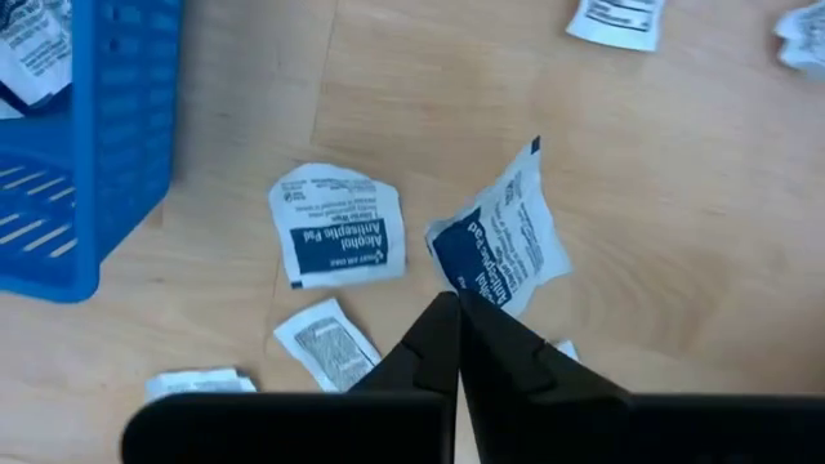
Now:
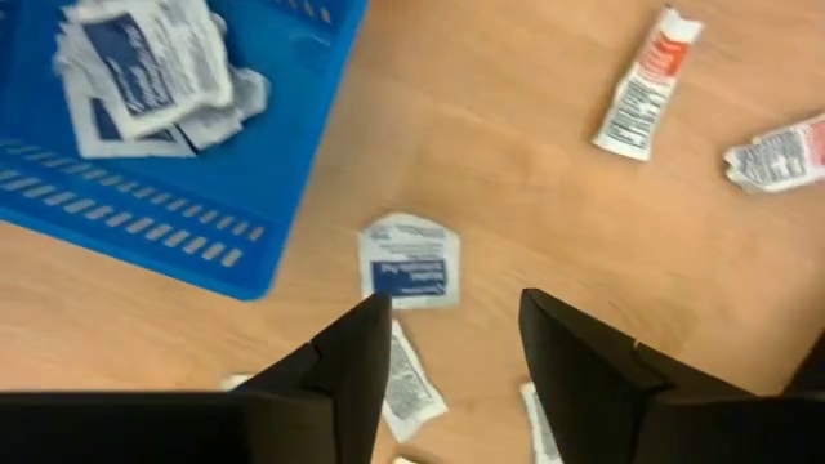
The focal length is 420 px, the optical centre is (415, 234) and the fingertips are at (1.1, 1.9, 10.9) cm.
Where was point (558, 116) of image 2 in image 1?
[516, 2]
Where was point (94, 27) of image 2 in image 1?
out of view
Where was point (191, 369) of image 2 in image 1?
[113, 369]
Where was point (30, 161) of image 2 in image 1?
out of view
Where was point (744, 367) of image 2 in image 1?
[802, 332]
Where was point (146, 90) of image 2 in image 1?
out of view
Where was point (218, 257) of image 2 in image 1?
[48, 247]
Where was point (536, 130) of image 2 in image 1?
[486, 26]
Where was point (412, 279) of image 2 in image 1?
[342, 247]
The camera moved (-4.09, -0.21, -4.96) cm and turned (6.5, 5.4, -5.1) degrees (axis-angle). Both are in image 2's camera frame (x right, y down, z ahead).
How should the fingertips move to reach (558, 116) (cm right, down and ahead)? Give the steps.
Same point in image 1: (516, 2)
Lens distortion: small
Corrected for the turn = (516, 2) rotated by (-6.5, -5.4, 5.1) degrees = (488, 72)
Shift in x = 488 − 558 = -70 px
Pixels from centre = 488 − 415 = 73 px
Depth = (focal length × move right − pixels from centre × move ahead) ÷ shift = (420 × (-4.09) − 73 × (-4.96)) ÷ (-70) = (-1717.8 − (-362.08)) ÷ (-70) = -1355.72 ÷ (-70) = 19.4 cm
Right of the camera = (x − centre x) × depth ÷ focal length = (558 − 415) × 19.4 ÷ 420 = 6.6 cm
Down from the camera = (y − centre y) × depth ÷ focal length = (116 − 234) × 19.4 ÷ 420 = -5.5 cm
From the fingertips = (right, down, depth) − fingertips = (6.6, -5.5, 19.4) − (1.1, 1.9, 10.9) = (5.5, -7.4, 8.5) cm
Is that point where the fingertips would close? no
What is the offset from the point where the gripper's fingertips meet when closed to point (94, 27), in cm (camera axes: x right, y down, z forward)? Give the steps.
Same point in image 1: out of view, so can't triangulate
Depth by eye ≈ 15.5 cm
Right of the camera ≈ -12.0 cm
Down from the camera ≈ -7.7 cm
From the fingertips = (right, down, depth) − fingertips = (-12.0, -7.7, 15.5) − (1.1, 1.9, 10.9) = (-13.1, -9.6, 4.6) cm
Is that point where the fingertips would close? no
